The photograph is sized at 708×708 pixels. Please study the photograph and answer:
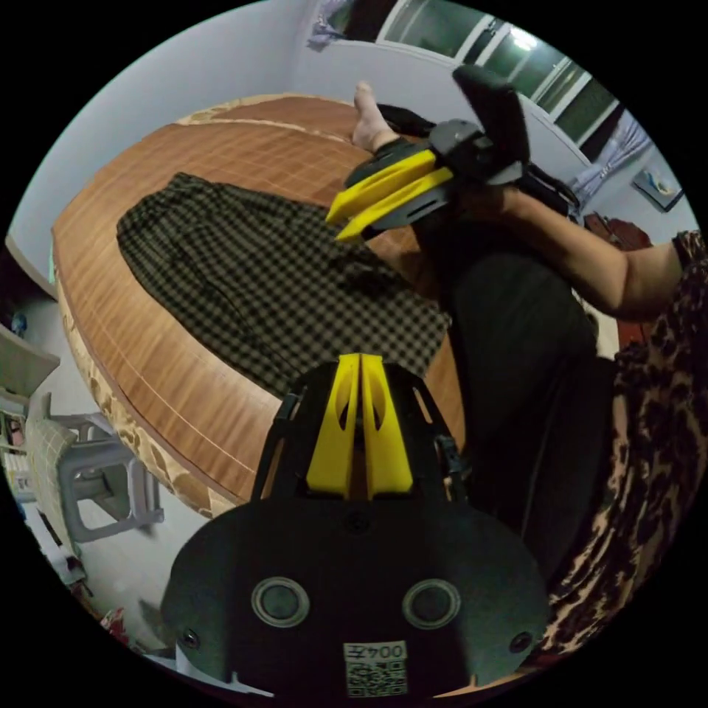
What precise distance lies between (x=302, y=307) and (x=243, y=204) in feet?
0.790

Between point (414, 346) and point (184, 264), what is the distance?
37.3 cm

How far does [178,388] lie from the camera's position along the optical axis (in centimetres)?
20.6

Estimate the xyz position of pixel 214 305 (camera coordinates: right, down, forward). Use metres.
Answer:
(-0.191, -0.073, 0.235)

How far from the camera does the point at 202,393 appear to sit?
0.705 feet

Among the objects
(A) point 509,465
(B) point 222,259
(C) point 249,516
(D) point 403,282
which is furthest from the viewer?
(D) point 403,282

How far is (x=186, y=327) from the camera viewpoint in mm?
223

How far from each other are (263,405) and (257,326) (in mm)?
100

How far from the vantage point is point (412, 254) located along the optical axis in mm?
366

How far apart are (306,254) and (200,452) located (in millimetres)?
308

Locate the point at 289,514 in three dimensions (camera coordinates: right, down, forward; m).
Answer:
(-0.018, 0.042, 0.046)

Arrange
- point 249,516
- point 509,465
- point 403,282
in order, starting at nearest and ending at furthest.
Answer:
point 249,516 → point 509,465 → point 403,282

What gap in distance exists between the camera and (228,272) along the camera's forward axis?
0.248 metres

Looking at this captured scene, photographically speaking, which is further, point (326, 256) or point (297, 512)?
point (326, 256)

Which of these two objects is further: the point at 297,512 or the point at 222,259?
the point at 222,259

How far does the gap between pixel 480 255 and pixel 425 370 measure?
211 millimetres

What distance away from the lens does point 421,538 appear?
0.041m

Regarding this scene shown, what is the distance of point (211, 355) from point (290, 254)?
182 mm

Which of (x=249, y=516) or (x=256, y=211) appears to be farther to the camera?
(x=256, y=211)

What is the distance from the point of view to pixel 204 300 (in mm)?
233

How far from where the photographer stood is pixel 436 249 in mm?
351

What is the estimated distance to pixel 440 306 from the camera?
0.347 m

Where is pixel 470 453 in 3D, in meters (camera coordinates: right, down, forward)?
(0.188, 0.154, 0.292)
